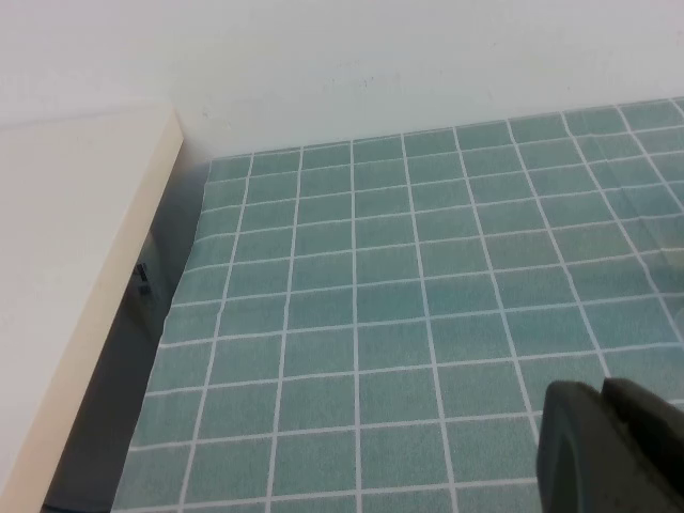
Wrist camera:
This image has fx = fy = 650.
Relative to the camera, is the cream board at column 64, row 279 farther off than point column 103, row 135? (yes/no)
no

Give me the depth of point column 387, row 293. Measure in centimeters.
46.0 centimetres

Work out whether point column 110, row 255 or point column 510, row 80 is the more distant one.
point column 510, row 80

How far does the camera sit from point column 181, row 195 (centimeters)?
67.9 centimetres

Judging by depth only, is point column 398, row 482 nearer to the viewer than point column 350, row 67? (yes/no)
yes

Could you work out the distance between point column 110, row 255 and the cream board at column 64, row 279 (centimeters)?
3.5 centimetres

